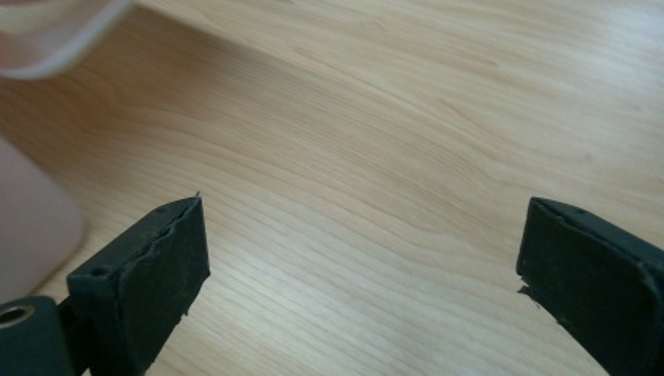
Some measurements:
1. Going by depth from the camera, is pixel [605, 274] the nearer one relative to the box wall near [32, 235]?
Yes.
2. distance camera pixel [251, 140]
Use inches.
About 8.5in.
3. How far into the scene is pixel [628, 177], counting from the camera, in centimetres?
About 20.3cm.
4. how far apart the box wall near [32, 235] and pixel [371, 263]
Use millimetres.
About 154mm.
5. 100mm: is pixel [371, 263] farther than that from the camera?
Yes.
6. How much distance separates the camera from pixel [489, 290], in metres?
About 0.167m.
